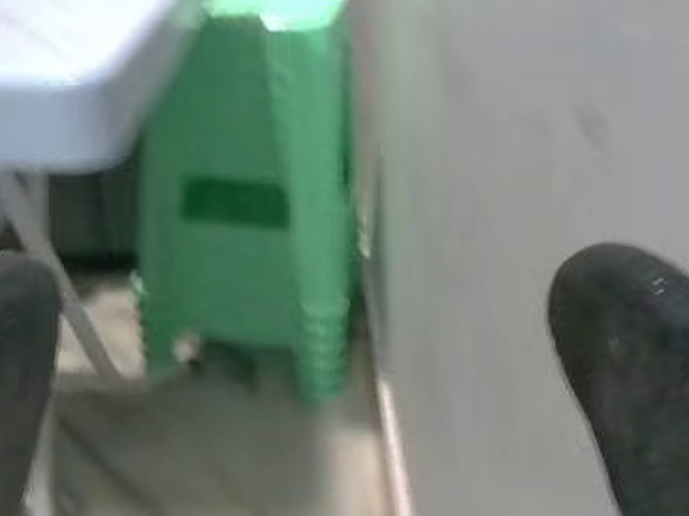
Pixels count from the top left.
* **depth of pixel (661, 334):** 8 centimeters
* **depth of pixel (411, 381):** 92 centimeters
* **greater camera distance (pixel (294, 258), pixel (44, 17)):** Pixel (294, 258)
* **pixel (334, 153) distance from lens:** 104 centimeters
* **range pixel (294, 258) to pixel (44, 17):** 68 centimeters
